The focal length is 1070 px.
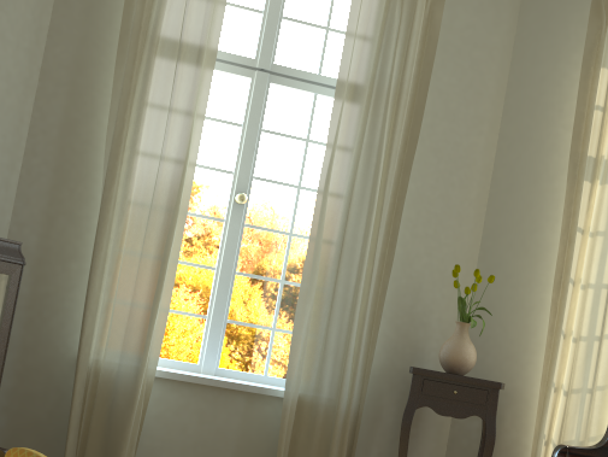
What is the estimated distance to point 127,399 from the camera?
557 centimetres

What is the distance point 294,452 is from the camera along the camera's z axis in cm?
595

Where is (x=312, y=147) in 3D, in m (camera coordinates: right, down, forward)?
(0.05, -0.49, 6.50)

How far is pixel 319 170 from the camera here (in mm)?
6506

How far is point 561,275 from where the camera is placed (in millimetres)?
5944

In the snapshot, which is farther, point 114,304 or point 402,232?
point 402,232

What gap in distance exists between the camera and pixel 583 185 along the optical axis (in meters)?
6.00

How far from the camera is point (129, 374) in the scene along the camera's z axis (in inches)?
220

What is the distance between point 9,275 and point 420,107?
2.51 metres

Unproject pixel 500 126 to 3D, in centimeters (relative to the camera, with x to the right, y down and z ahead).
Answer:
(119, -62, 647)

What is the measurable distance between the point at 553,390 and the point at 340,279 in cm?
132

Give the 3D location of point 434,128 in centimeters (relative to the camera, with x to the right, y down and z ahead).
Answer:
(77, -59, 636)

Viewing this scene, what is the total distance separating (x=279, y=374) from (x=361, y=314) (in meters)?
0.71

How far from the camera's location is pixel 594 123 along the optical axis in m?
5.99

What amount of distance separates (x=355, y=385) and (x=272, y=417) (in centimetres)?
51

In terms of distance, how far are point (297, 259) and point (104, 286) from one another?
4.18 ft

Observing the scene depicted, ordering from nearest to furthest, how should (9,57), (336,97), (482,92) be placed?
(9,57) < (336,97) < (482,92)

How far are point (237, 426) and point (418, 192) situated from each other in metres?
1.72

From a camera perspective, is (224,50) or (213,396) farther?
(224,50)

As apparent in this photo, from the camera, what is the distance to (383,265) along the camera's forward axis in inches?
240

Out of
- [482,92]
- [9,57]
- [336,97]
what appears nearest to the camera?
[9,57]

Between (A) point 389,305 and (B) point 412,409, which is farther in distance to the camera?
(A) point 389,305

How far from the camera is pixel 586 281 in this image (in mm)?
5822
